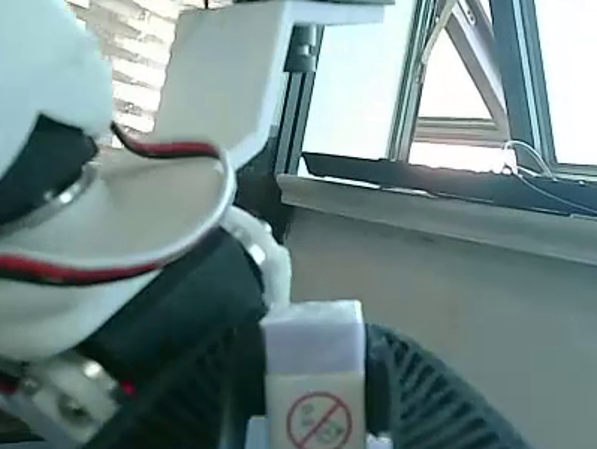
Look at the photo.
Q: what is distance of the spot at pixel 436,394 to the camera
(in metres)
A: 0.102 m
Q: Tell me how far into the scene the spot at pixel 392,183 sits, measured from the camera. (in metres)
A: 0.579 m
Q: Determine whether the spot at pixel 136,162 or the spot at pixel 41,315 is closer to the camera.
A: the spot at pixel 41,315
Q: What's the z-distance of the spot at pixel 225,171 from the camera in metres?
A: 0.120 m
